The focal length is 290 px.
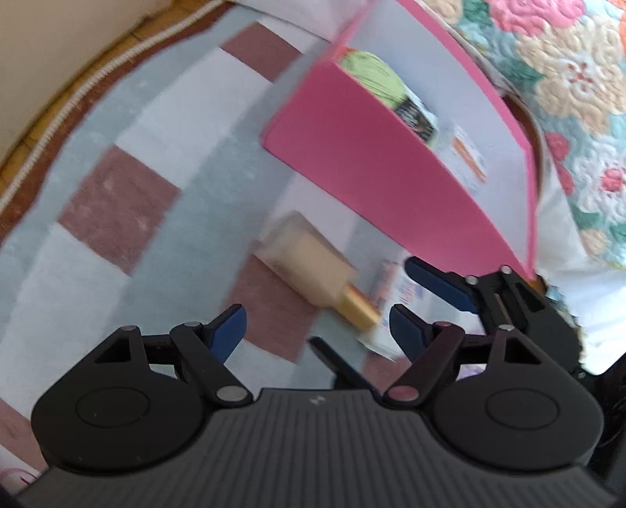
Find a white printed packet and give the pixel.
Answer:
[399,297]

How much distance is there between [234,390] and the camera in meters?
0.060

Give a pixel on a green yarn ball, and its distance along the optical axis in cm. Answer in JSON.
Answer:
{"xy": [376, 74], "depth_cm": 20.8}

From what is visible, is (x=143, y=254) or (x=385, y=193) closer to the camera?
(x=143, y=254)

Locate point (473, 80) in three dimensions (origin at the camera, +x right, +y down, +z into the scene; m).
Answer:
(0.187, -0.190, 0.271)

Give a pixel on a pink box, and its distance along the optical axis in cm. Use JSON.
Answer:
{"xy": [372, 168], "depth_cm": 19.7}

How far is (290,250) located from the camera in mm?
189

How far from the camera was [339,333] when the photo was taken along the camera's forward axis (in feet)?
0.757

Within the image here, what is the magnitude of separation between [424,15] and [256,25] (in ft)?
0.589

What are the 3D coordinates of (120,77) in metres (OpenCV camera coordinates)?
(-0.153, -0.129, 0.164)

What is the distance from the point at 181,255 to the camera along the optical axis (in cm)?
17.7

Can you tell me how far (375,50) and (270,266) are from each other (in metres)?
0.279

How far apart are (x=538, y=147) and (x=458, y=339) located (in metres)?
0.401

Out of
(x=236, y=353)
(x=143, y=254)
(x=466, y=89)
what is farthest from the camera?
(x=466, y=89)

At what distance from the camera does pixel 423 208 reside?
8.47 inches

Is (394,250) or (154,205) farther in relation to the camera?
(394,250)

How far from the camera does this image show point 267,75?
239 millimetres

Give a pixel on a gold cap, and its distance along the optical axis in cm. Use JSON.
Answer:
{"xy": [358, 308], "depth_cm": 21.5}

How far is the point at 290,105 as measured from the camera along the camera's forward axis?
0.562 ft

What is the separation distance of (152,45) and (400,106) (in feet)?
0.724

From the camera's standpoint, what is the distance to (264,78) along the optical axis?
0.237 m
